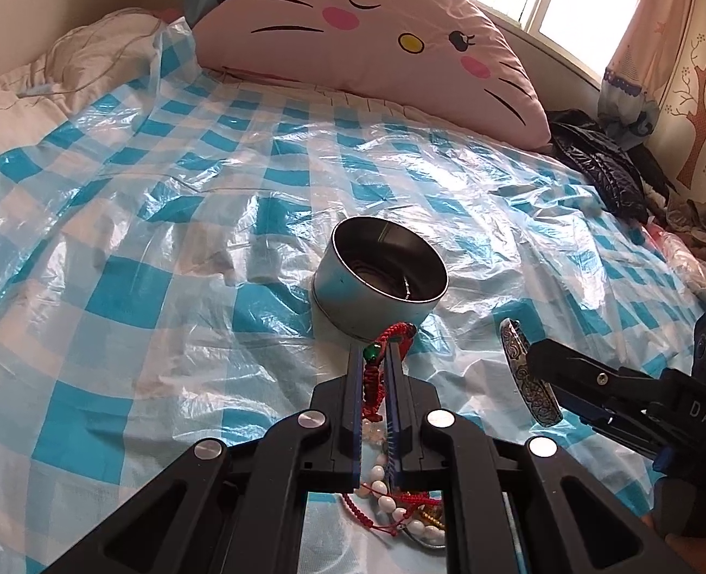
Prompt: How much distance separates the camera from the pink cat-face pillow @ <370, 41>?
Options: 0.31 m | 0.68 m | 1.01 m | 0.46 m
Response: 0.68 m

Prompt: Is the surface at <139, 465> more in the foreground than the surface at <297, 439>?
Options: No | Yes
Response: No

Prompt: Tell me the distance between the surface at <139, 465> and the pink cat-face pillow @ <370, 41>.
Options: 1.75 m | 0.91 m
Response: 0.91 m

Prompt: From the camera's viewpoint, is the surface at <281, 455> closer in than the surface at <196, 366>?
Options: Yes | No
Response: Yes

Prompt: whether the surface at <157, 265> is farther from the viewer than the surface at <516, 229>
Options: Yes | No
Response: No

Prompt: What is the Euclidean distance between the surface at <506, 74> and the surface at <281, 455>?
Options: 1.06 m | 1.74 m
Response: 1.06 m

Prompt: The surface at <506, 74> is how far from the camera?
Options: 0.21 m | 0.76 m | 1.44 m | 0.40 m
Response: 0.76 m

